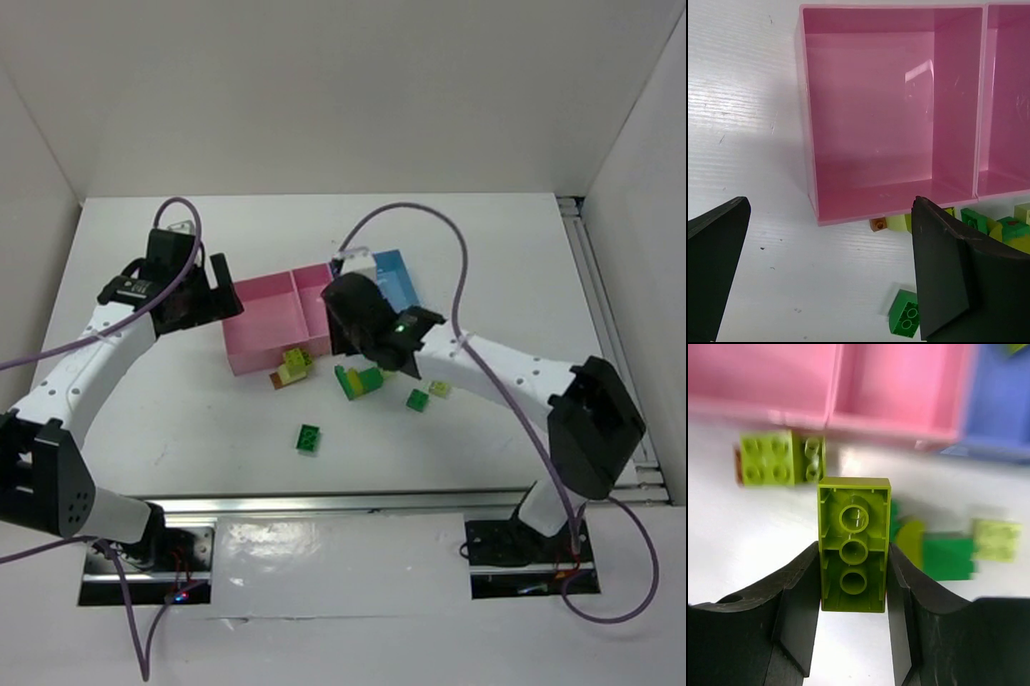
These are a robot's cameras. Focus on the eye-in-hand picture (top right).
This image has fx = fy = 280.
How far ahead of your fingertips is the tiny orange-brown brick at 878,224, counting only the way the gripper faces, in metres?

0.074 m along the approach axis.

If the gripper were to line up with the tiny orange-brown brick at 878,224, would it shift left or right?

I'm going with right.

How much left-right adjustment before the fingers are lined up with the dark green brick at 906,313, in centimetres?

About 9.7 cm to the right, I think.

